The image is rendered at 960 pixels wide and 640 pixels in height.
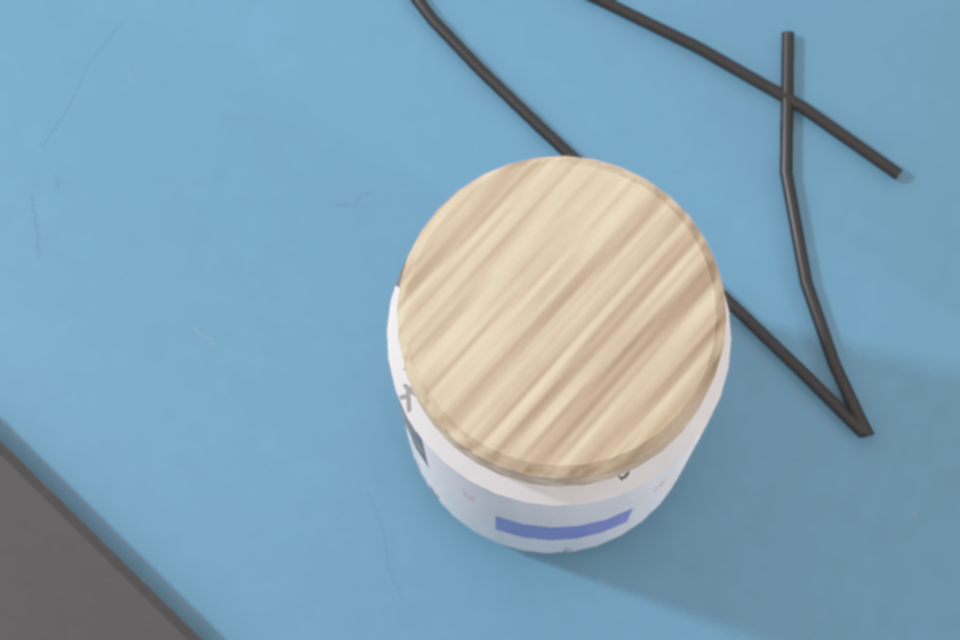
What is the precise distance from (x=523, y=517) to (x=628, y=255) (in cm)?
6.4

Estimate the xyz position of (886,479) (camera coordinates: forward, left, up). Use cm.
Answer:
(51.1, -9.3, -3.6)

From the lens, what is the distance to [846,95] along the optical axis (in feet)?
1.739

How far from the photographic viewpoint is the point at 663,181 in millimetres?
526

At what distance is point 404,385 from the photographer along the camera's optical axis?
16.69 inches

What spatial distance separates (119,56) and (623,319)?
181mm

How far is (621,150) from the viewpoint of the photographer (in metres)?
0.528

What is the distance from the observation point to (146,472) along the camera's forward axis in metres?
0.513

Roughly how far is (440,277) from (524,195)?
2.2 centimetres

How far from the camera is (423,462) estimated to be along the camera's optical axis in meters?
0.469

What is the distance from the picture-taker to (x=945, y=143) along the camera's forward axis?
0.527 metres

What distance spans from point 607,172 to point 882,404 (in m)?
0.131

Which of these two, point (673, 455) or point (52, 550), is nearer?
point (673, 455)

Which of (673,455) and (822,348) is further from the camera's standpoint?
(822,348)

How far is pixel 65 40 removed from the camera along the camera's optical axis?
1.756ft

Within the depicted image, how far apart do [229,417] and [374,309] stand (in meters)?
0.042

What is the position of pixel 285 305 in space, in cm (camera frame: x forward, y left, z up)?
(52.1, 4.5, 0.3)

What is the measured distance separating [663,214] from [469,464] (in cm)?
5.9

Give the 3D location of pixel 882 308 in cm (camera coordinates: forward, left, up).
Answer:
(51.9, -9.3, 0.3)

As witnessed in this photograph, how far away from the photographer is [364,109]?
53.1 centimetres

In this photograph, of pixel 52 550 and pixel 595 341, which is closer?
pixel 595 341
